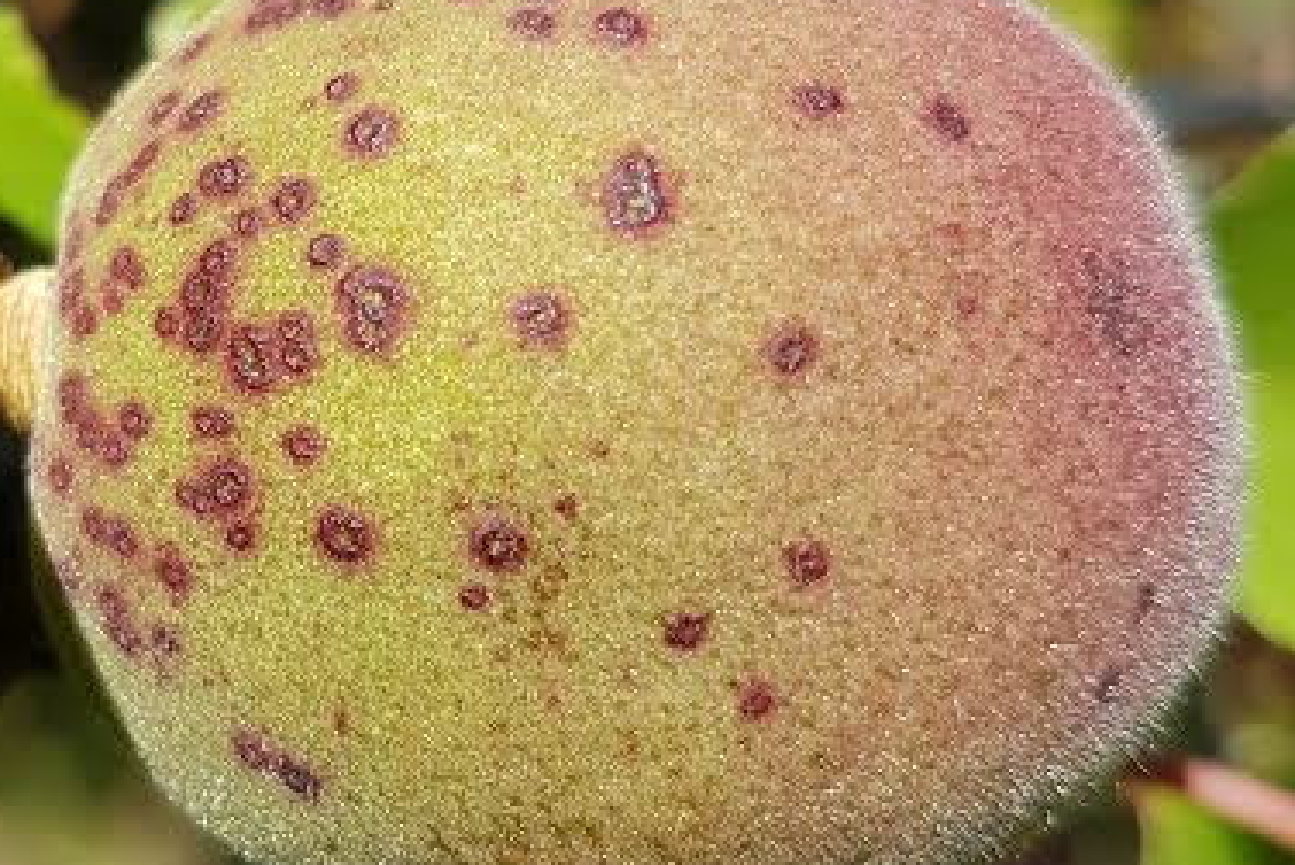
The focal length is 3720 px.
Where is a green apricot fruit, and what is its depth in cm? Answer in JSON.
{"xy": [632, 425], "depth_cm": 12.3}
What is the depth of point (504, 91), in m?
0.127
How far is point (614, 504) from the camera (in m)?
0.123
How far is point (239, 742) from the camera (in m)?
0.129
